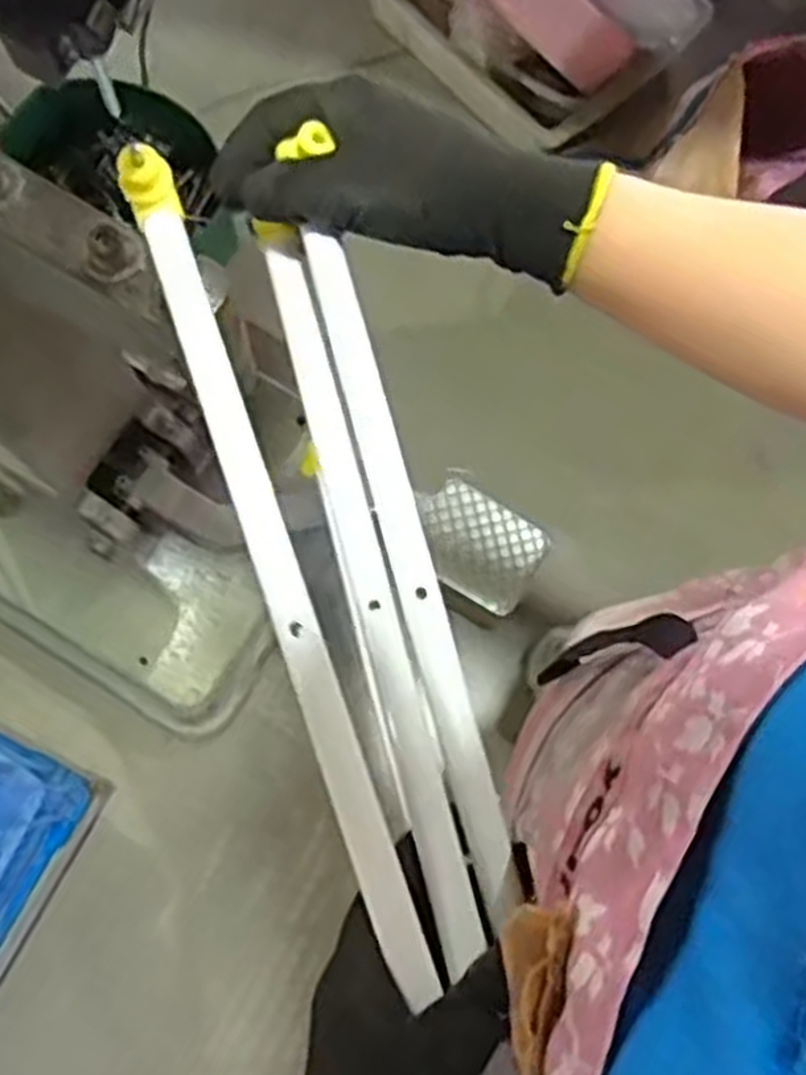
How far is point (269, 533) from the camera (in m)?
0.376
